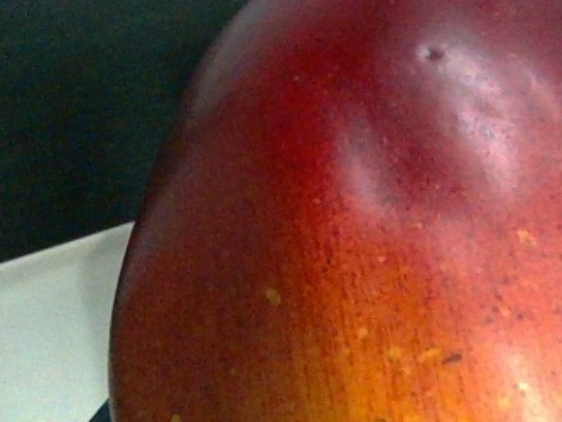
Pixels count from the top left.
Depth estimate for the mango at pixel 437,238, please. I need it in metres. The depth is 0.062 m.
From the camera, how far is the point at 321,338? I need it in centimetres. Around 6.2 cm.
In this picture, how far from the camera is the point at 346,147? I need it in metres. That's 0.066 m.
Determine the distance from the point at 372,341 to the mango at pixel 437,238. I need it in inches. I get 0.4 in.
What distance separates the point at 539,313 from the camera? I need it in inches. I'd say 2.4 in.
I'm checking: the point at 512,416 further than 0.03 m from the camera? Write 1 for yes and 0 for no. 1
